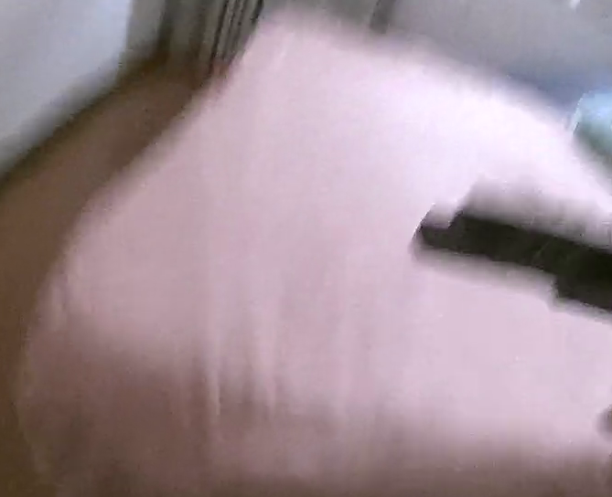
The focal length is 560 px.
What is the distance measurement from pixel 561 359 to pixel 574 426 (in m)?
0.126

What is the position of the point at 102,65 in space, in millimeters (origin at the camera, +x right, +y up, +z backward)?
(-747, 719, -1971)

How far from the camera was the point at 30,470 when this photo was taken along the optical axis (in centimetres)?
82.4

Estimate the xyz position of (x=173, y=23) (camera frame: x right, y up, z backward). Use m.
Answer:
(-0.639, 1.148, -2.629)

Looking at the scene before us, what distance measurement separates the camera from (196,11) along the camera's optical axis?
8.501ft

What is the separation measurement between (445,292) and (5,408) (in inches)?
31.32

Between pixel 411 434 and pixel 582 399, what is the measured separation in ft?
0.865

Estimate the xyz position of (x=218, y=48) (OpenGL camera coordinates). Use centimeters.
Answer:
(-42.4, 101.0, -269.1)

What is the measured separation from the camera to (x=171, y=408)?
52.6 centimetres

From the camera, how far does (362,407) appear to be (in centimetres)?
55.0

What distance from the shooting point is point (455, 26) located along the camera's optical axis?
2528mm

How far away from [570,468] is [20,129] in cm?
155.2

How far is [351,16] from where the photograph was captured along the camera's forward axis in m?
2.557

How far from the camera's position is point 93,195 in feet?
5.330

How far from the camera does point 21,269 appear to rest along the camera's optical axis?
1252 mm

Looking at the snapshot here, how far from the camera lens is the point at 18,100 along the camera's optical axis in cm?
138.8
